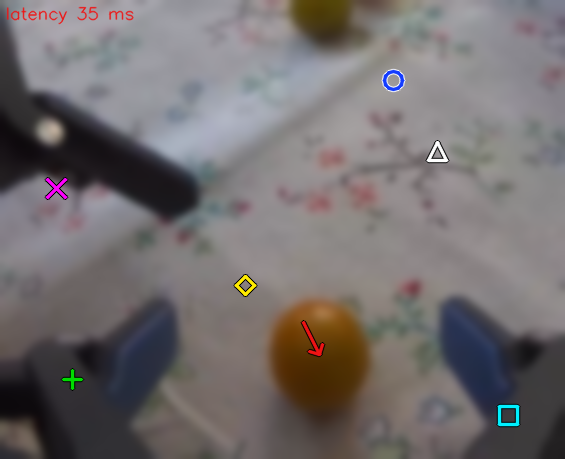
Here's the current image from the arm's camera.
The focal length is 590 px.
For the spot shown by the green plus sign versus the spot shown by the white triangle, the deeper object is the spot shown by the white triangle.
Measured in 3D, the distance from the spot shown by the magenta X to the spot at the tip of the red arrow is 13.4cm.
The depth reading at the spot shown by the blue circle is 23.4cm.
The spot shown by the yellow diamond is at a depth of 19.4cm.
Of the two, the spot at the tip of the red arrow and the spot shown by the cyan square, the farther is the spot at the tip of the red arrow.
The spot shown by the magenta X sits 22.8cm from the camera.
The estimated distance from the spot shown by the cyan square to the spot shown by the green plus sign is 6.1cm.
